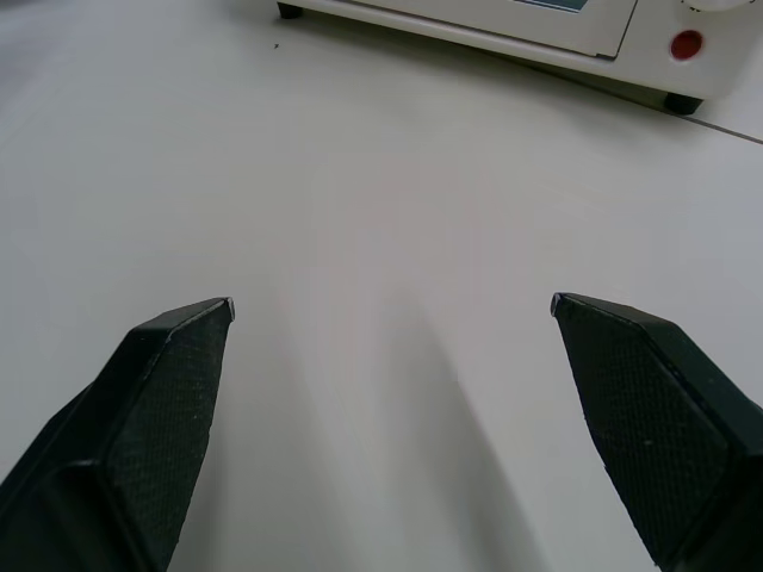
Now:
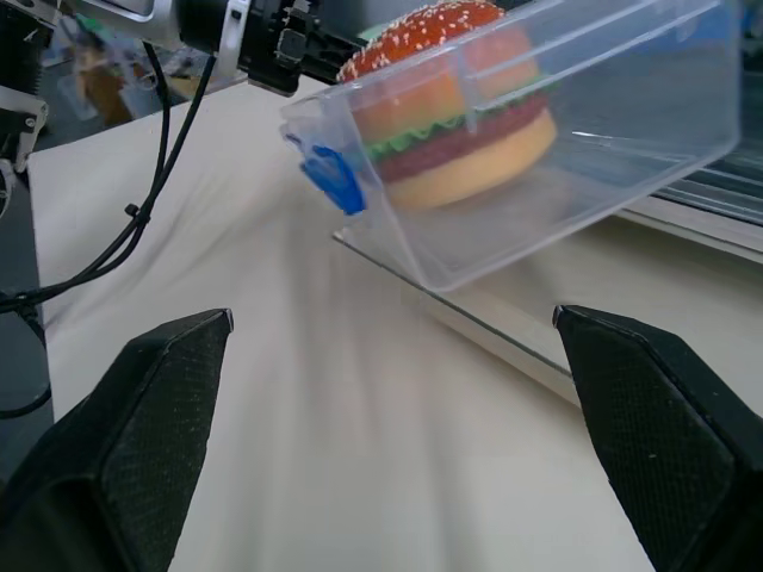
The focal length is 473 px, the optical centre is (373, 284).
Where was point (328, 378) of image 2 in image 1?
[54, 217]
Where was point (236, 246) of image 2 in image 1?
out of view
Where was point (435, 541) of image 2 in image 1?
hidden
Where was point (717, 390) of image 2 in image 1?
on the gripper
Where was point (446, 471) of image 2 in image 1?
[178, 276]
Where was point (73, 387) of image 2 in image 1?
out of view
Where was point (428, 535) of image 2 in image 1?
hidden
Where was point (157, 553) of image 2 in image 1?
on the gripper
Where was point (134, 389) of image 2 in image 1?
on the gripper
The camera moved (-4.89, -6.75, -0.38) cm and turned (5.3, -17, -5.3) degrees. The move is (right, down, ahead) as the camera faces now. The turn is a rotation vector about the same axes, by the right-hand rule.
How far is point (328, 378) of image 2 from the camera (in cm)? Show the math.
In image 1: (54, 217)
Lens distortion: small
With the camera's turn undone = (54, 217) rotated by (-5.3, 17, 5.3) degrees = (235, 248)
Shift in y = 248 - 378 = -130 px
Pixels from centre = 248 - 284 = -36 px
Depth = (focal length · move down - pixels from centre · move ahead) / shift = (473 · (-6.75) - (-36) · (-0.38)) / (-130) = (-3192.75 - 13.68) / (-130) = -3206.43 / (-130) = 24.7 cm
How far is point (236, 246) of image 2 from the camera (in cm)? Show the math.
In image 1: out of view, so can't triangulate
Depth ≈ 36.8 cm
